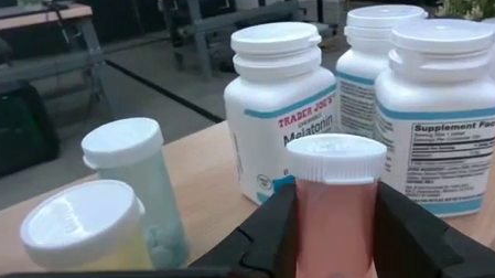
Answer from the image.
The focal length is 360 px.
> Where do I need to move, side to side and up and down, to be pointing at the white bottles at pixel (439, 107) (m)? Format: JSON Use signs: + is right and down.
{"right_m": 0.044, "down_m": -0.020}
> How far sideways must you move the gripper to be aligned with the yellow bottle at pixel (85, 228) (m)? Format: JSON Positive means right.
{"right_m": -0.062}
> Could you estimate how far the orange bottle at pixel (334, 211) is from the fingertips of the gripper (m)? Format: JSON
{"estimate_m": 0.018}
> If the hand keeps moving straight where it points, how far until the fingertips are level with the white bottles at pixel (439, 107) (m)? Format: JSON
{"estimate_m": 0.034}
